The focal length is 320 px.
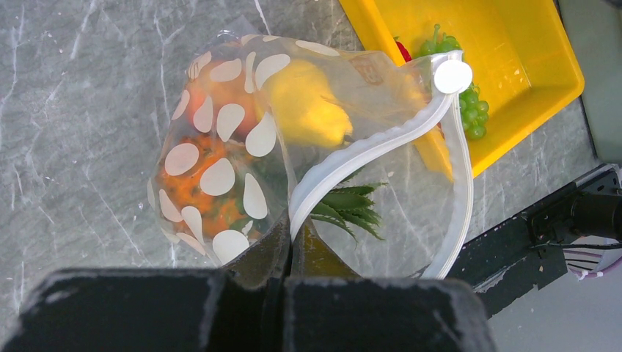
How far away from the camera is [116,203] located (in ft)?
1.019

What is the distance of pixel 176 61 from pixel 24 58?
13.0 cm

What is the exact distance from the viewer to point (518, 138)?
38.3 cm

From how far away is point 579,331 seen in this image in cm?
50.3

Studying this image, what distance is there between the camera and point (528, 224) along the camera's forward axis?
465 millimetres

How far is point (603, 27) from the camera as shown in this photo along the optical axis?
43.2cm

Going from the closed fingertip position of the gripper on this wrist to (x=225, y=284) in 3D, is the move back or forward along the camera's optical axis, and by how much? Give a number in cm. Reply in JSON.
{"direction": "back", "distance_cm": 11.3}

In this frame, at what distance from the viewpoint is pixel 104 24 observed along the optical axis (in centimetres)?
30.5

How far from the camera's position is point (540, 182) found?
1.567 ft

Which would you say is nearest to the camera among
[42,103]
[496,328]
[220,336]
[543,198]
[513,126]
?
[220,336]

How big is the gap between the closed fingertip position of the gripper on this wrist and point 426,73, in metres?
0.093

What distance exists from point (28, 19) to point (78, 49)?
1.72 inches

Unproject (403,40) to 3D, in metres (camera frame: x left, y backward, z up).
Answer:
(-0.118, -0.400, 0.174)

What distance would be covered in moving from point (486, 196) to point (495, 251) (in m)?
0.081

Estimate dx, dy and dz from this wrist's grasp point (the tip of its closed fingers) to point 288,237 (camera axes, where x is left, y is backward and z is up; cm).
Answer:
(0.1, 4.3, -0.2)

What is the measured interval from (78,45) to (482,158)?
0.442 metres

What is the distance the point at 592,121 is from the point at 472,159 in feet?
0.936

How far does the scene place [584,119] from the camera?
503mm

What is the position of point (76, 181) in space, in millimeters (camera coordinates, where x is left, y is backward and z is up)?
(224, -300, -3)

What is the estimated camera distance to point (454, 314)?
31 mm

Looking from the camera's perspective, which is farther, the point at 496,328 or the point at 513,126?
the point at 496,328

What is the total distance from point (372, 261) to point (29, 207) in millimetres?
361

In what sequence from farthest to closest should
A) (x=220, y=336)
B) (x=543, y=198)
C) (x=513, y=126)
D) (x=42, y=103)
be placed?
(x=543, y=198)
(x=513, y=126)
(x=42, y=103)
(x=220, y=336)

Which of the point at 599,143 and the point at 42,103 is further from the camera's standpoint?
the point at 599,143

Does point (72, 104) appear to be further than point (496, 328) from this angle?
No

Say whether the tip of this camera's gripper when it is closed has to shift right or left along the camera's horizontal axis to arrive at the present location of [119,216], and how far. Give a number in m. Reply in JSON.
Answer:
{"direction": "left", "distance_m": 0.183}

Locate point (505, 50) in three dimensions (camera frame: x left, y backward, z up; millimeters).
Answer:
(-278, -447, 183)
